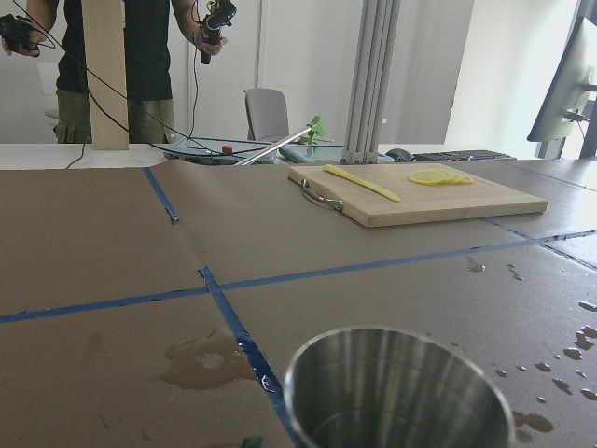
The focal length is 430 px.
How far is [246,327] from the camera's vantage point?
0.31 meters

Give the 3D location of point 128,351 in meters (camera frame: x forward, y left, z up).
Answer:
(0.277, 0.109, -0.080)

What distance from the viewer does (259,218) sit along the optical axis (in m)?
0.52

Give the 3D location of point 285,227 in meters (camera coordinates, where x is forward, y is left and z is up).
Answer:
(0.505, 0.015, -0.001)

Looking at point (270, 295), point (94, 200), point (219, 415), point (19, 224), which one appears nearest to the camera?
point (219, 415)

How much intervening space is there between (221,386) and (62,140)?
5.106 feet

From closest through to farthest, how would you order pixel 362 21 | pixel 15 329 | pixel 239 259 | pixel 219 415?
pixel 219 415
pixel 15 329
pixel 239 259
pixel 362 21

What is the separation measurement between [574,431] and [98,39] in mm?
1236

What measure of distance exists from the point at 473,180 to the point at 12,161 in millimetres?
1020

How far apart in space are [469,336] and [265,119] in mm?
1989

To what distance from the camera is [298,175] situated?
0.68 m

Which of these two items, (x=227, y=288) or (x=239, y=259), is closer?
(x=227, y=288)

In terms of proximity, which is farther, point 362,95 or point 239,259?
point 362,95

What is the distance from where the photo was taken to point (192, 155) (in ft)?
3.73

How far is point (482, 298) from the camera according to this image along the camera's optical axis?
385 mm

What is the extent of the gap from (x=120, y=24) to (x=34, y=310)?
3.358ft

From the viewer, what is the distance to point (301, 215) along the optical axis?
54.7 cm

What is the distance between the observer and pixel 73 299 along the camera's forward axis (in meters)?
0.33

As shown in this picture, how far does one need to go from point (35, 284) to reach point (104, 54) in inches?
37.98

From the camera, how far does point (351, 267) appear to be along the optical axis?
1.377 ft

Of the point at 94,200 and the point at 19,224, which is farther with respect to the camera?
the point at 94,200

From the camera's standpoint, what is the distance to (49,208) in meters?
0.49

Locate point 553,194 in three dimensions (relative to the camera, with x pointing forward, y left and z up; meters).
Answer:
(0.771, -0.454, 0.057)
